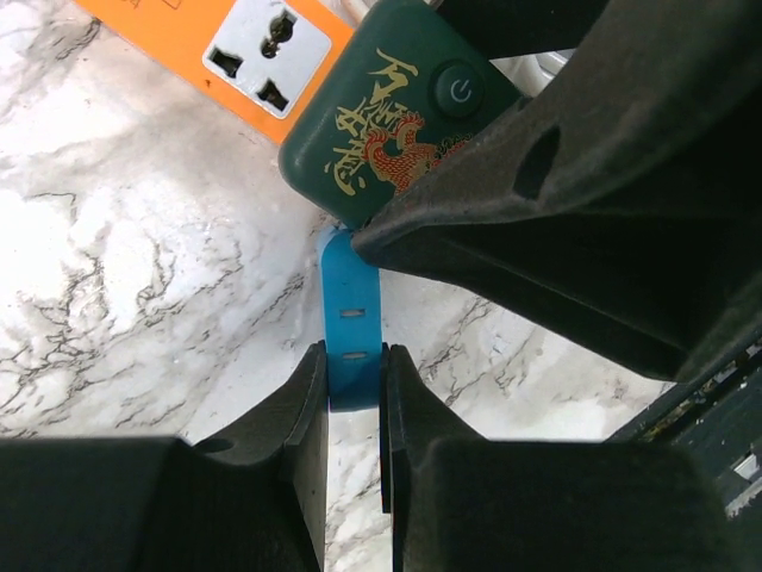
Forward distance along the approach axis, fingertips to the orange power strip?
Answer: 0.082 m.
What's the horizontal offset of the orange power strip from the tool tip in this view?
Answer: Left: 0.061 m.
